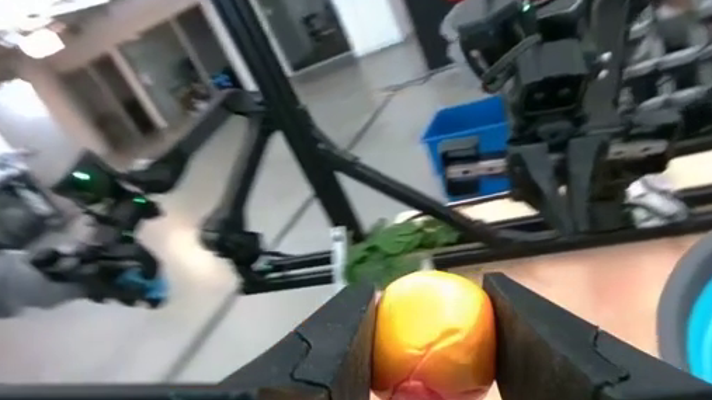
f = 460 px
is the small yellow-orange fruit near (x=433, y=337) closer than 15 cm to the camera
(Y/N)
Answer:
Y
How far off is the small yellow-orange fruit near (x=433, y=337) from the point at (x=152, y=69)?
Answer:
Around 603 cm.
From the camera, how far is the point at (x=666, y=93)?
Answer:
190 cm or so.
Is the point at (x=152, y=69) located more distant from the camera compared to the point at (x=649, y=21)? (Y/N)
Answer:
Y
